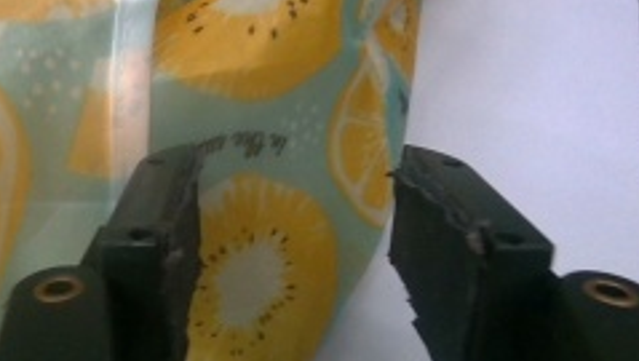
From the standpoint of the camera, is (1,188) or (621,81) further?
(621,81)

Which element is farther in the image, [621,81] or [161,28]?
[621,81]

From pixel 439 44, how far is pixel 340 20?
0.348 ft

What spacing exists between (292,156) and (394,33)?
5.3cm

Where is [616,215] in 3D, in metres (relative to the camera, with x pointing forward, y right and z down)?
(0.193, 0.090, 0.011)

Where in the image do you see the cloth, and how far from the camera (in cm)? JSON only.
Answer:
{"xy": [263, 250], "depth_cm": 12.5}

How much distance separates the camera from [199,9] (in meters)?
0.116

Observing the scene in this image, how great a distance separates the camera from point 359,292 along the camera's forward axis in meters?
0.161

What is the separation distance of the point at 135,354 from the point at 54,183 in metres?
0.038

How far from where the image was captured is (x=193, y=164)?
10.6 cm

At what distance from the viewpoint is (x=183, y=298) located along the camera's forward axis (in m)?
0.082

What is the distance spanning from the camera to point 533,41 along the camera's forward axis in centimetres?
23.0

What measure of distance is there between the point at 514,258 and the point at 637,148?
15.7cm

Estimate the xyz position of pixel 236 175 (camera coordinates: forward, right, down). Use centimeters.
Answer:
(11.9, -1.7, -0.1)

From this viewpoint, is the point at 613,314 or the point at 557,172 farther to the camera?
the point at 557,172

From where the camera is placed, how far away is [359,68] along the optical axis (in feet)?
0.431

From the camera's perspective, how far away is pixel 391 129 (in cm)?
15.0

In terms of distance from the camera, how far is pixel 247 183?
12.1 cm
